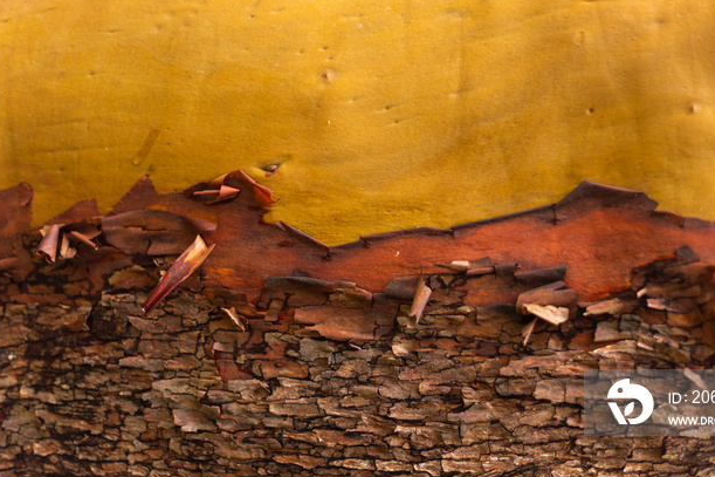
In this image, the depth of pixel (335,79) is roughly 0.320 meters.
A string stretched from pixel (596,308) to the flaking bark fragment at (178,272) would measure 0.188 meters.
The flaking bark fragment at (178,272) appears at a camera distance of 0.314 meters.
The estimated depth of pixel (596,308) from the camera is 0.303 meters.
The real-world distance between pixel (469,83) and pixel (335,79) is approximately 0.062 meters.
